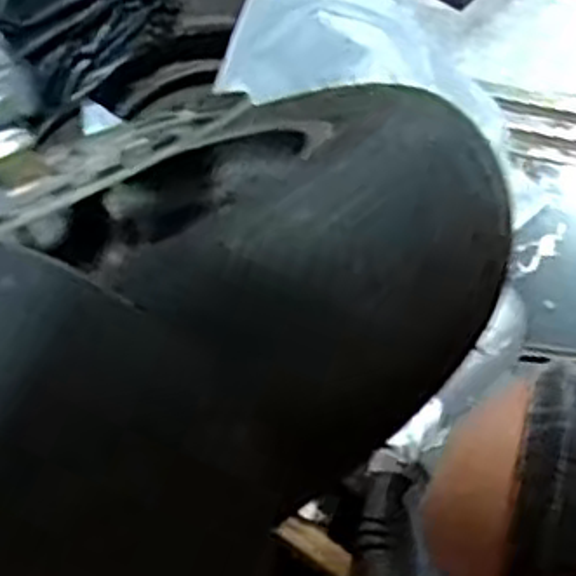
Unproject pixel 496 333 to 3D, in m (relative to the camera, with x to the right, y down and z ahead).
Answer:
(0.154, 0.033, 0.775)

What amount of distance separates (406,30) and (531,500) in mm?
437

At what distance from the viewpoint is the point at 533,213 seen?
874 millimetres

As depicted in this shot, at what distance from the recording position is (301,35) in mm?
736

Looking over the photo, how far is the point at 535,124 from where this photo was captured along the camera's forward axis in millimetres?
917

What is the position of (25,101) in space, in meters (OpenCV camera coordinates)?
(-0.070, -0.050, 0.290)

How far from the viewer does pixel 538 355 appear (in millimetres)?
810

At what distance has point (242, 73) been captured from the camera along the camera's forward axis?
2.478ft

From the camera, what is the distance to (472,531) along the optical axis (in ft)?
1.386

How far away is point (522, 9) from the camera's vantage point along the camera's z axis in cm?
101.6

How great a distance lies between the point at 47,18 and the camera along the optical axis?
0.699m

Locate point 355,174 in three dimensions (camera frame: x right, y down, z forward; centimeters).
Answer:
(1.5, -2.5, 22.9)

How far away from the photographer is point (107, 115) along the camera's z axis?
75.4 cm
